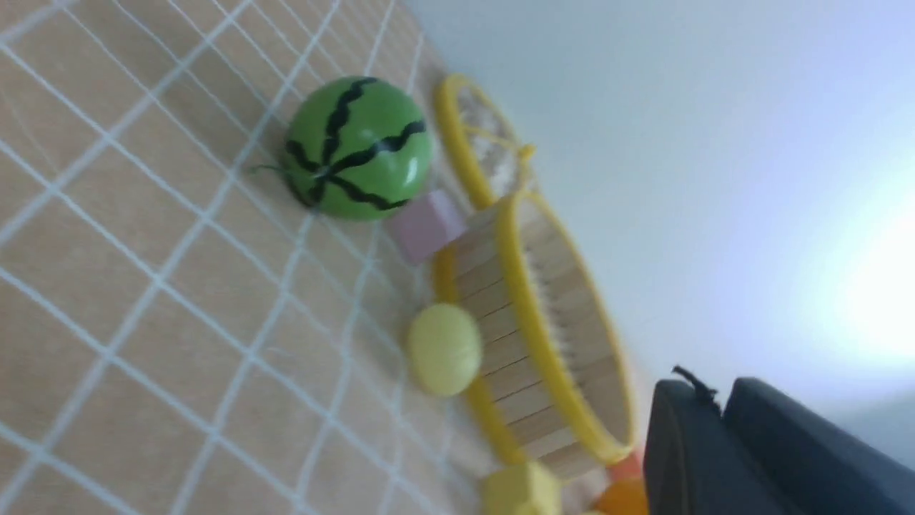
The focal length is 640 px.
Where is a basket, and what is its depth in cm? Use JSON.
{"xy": [547, 394], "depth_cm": 41.2}
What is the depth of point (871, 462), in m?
0.092
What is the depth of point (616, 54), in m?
0.731
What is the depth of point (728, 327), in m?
0.994
